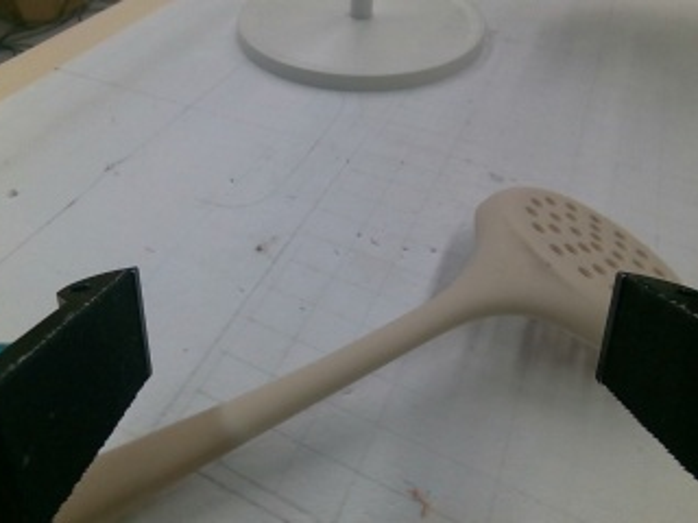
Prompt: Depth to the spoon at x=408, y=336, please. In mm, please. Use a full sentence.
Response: The spoon at x=408, y=336 lies at roughly 189 mm from the camera.

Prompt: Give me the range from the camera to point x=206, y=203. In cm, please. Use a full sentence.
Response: The z-distance from the camera to point x=206, y=203 is 26.7 cm.

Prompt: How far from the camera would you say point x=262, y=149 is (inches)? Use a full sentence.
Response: Point x=262, y=149 has a depth from the camera of 11.8 in.

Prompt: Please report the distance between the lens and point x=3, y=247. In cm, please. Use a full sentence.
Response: In camera coordinates, point x=3, y=247 has a depth of 24.3 cm.

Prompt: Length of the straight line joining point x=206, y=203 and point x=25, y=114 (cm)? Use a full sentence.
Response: The actual distance between point x=206, y=203 and point x=25, y=114 is close to 17.2 cm.

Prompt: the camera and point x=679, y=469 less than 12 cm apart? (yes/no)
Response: no

